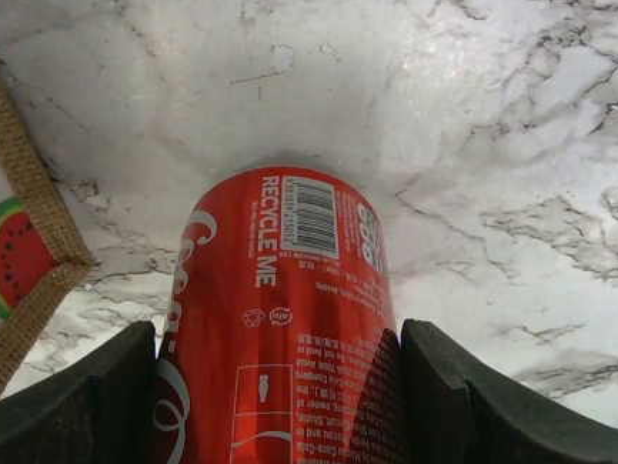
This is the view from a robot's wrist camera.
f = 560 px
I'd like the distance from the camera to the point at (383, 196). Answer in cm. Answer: The camera is 19.1 centimetres from the point at (383, 196).
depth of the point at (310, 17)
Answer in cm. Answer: 15.9 centimetres from the camera.
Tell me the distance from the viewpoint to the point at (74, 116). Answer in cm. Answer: The point at (74, 116) sits about 17.3 centimetres away.
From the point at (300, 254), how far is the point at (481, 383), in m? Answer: approx 0.056 metres
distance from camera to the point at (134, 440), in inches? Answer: 4.6 inches.
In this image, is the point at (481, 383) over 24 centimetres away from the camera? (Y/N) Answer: N
